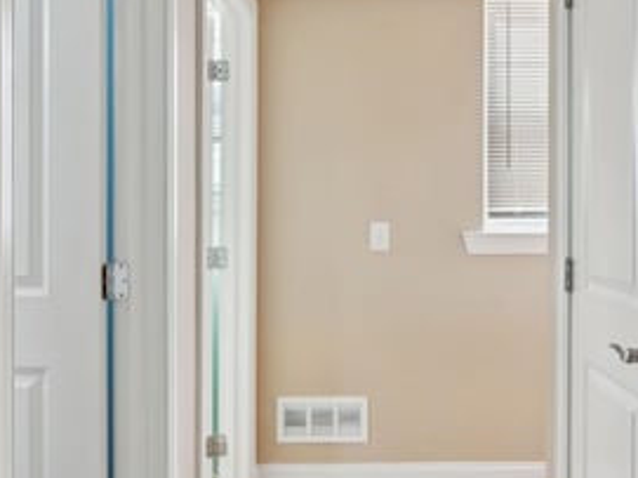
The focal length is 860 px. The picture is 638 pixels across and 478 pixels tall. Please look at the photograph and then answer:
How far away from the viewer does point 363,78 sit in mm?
3613

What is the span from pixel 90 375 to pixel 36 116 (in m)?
0.60

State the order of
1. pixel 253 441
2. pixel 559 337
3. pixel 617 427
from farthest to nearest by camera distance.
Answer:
pixel 253 441 → pixel 559 337 → pixel 617 427

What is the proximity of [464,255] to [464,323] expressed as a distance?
289 mm

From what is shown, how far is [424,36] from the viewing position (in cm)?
361

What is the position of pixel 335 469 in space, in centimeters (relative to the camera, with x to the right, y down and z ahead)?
(7, 97, 360)

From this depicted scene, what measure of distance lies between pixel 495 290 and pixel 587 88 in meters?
1.62

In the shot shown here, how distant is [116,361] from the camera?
205 cm

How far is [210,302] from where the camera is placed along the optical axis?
3463 millimetres

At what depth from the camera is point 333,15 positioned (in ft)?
11.9

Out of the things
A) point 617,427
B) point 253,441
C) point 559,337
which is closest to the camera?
point 617,427

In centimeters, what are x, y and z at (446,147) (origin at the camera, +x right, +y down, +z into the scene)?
(54, -39, 360)

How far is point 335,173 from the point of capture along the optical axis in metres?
3.62

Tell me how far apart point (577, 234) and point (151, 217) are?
1.06 metres

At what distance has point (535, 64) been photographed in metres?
3.59

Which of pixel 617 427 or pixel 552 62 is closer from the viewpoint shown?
pixel 617 427

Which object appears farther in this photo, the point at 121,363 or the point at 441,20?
the point at 441,20

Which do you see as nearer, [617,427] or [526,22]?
[617,427]

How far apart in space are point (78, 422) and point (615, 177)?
1327mm

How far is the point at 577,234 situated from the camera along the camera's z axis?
2168 mm

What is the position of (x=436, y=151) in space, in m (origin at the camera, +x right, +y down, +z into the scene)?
(0.50, -0.37, 3.60)

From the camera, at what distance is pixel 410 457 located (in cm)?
360

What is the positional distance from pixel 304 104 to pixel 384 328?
996 mm
